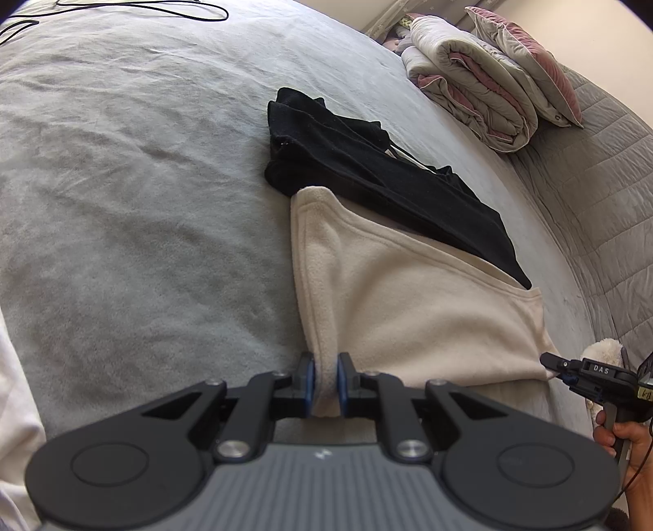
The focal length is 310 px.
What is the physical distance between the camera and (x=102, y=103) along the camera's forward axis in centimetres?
15.9

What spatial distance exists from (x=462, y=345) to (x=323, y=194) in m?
0.15

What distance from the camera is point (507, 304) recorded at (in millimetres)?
299

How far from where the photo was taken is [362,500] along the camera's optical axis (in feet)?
0.15

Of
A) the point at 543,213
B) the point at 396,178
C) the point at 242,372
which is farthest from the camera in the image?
the point at 543,213

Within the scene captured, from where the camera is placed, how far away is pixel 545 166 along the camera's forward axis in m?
0.84

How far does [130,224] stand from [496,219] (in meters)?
0.49

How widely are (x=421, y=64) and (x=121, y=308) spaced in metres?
1.06

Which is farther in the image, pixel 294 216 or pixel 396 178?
pixel 396 178

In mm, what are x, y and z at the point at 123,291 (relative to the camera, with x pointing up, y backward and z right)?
(-2, -122, -93)

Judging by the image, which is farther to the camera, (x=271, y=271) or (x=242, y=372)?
(x=271, y=271)

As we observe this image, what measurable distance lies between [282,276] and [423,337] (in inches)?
4.00

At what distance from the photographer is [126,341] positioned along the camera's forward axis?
0.11 m

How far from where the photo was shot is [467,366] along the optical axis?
0.20 meters

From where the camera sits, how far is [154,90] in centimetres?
19.4

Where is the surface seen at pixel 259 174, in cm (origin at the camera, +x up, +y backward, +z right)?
(8.2, -20.8, -4.5)

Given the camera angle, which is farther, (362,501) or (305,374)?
(305,374)

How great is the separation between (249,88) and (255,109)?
0.147 feet

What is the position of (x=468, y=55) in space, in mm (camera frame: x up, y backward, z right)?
(711, -648, 449)

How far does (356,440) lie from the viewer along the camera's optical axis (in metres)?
0.14

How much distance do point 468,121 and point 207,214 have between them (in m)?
1.01

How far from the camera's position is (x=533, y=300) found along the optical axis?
1.120 feet

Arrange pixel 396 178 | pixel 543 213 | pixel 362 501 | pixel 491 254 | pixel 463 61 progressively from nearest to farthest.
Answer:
pixel 362 501, pixel 396 178, pixel 491 254, pixel 463 61, pixel 543 213
